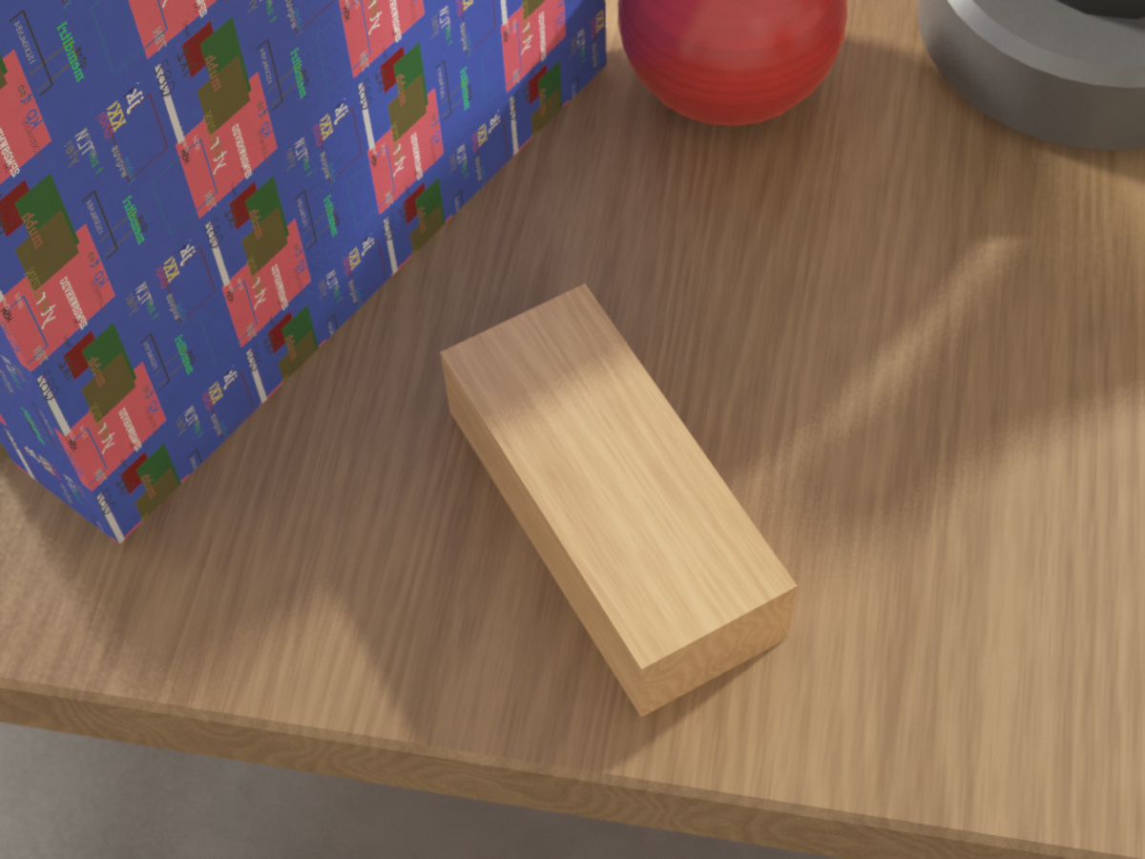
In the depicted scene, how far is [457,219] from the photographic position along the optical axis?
54.2 centimetres

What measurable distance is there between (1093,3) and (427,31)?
0.629ft

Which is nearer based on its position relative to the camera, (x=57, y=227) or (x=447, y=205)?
(x=57, y=227)

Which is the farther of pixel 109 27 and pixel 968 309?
pixel 968 309

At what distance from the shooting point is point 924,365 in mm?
512

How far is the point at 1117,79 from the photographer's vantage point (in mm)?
520

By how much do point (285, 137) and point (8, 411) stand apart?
3.85 inches

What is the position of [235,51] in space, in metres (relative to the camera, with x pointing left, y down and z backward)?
(0.075, -0.084, -0.415)

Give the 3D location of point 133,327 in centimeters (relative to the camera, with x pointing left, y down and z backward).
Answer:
(10.4, -2.4, -44.1)

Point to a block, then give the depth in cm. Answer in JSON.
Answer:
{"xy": [617, 499], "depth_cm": 45.9}

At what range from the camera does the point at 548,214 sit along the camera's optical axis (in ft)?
1.779

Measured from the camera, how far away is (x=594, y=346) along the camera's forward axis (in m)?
0.483

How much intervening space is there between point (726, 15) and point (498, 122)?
0.073m

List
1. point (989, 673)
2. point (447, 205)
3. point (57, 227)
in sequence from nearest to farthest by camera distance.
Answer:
point (57, 227) → point (989, 673) → point (447, 205)

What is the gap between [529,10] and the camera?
51.3 centimetres

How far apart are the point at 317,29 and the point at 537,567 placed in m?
0.147

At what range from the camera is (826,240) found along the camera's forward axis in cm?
53.5

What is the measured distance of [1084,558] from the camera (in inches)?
18.87
